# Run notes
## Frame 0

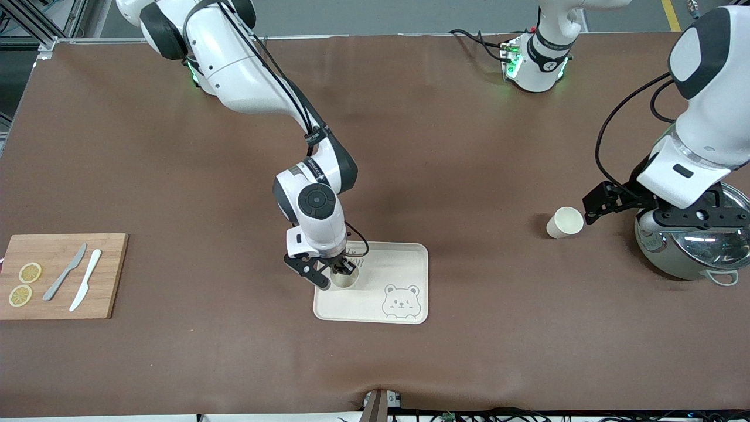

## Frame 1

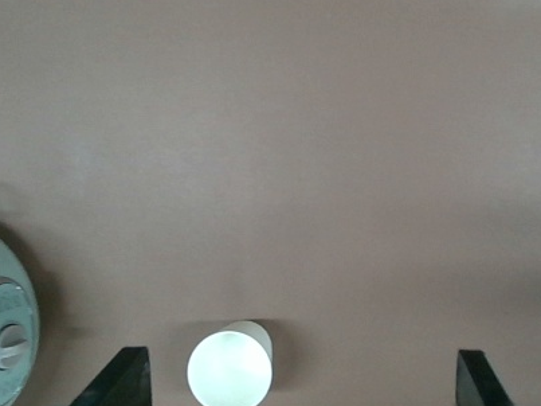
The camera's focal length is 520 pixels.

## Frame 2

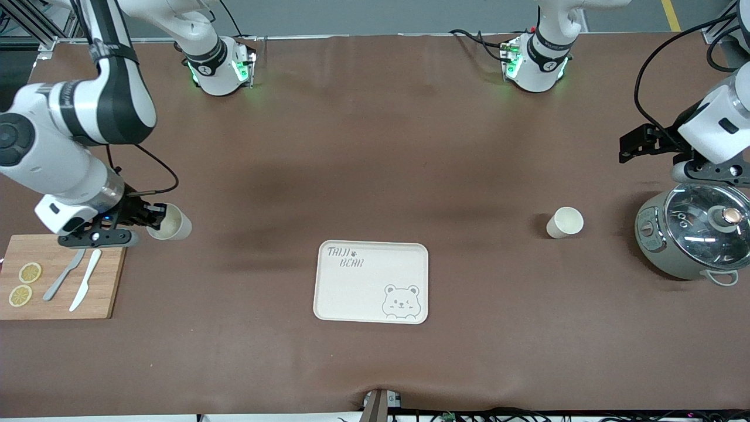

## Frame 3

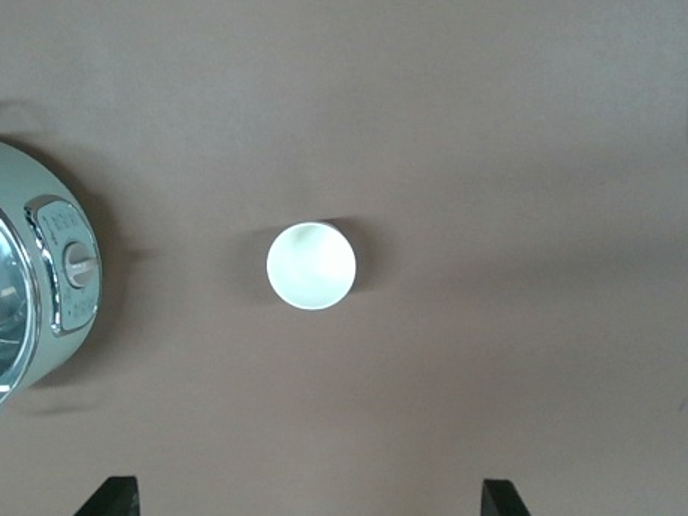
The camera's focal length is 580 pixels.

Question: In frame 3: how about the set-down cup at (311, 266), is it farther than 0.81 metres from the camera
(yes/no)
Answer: No.

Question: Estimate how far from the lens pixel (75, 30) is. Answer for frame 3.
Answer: About 0.551 metres.

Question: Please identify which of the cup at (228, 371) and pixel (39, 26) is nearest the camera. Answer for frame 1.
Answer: The cup at (228, 371).

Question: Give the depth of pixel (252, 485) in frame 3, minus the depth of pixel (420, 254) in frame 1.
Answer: 0.091 metres.

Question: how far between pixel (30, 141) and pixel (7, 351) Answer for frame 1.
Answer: About 0.222 metres.

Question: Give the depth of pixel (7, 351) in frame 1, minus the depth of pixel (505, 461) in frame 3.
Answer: -0.114 metres.

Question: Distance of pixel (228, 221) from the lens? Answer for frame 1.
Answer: About 0.574 metres.

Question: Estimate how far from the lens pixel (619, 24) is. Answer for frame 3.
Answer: About 0.536 metres.

